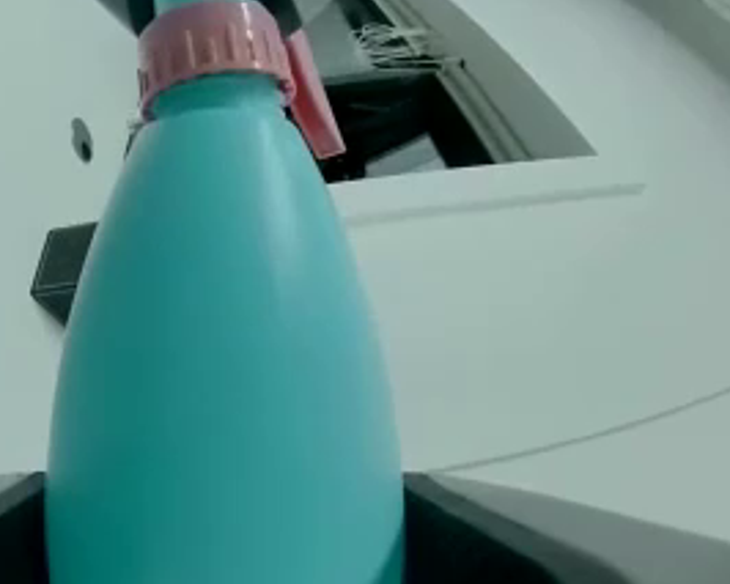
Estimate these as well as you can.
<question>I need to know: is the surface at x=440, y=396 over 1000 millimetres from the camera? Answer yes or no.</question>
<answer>no</answer>
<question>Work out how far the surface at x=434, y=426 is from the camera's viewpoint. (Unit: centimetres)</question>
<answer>63.5 centimetres</answer>
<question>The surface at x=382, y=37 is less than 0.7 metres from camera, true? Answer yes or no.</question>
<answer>no</answer>
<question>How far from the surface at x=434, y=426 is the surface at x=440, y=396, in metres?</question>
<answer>0.048 metres</answer>
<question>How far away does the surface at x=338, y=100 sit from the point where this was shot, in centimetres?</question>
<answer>148.9 centimetres</answer>
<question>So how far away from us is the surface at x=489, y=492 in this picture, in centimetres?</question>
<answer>9.2 centimetres</answer>
